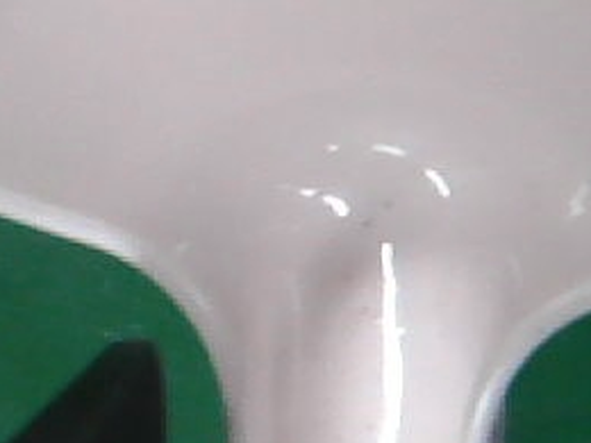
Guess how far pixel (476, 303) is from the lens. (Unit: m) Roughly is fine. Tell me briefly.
Along the camera's viewing axis, pixel (476, 303) is 0.11 m out.
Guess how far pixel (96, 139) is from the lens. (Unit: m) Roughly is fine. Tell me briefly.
Along the camera's viewing axis, pixel (96, 139) is 0.11 m out.
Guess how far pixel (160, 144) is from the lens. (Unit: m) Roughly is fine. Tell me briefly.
Along the camera's viewing axis, pixel (160, 144) is 0.11 m out.
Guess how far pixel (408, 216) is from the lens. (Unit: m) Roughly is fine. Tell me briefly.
Along the camera's viewing axis, pixel (408, 216) is 0.11 m out.
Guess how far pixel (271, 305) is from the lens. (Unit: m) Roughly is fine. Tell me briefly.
Along the camera's viewing axis, pixel (271, 305) is 0.11 m out.
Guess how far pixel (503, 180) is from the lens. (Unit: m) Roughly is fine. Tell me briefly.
Along the camera's viewing axis, pixel (503, 180) is 0.11 m out.
